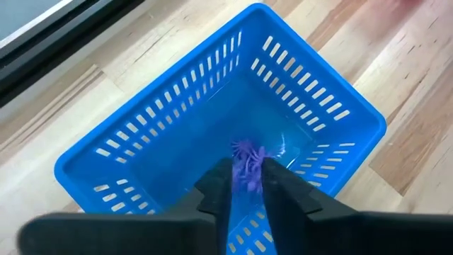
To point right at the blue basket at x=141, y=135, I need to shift 6.6cm to the left and 0.1cm up.
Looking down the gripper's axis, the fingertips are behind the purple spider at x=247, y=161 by 5.9cm.
